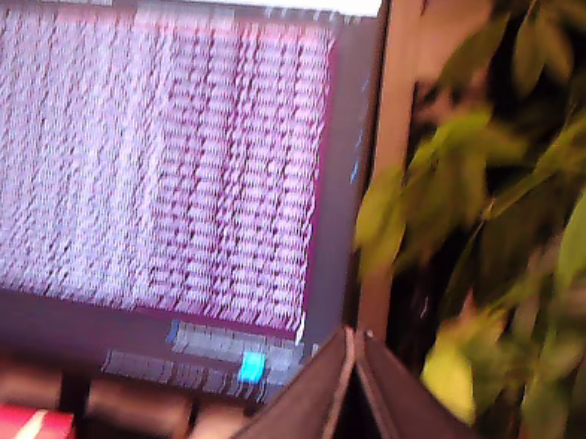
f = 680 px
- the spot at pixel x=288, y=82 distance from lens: 19 in
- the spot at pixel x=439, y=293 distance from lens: 23 in
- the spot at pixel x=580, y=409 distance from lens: 17 in
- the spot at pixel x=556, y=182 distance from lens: 22 in
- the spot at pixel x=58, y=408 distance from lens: 28 in
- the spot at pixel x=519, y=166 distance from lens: 23 in
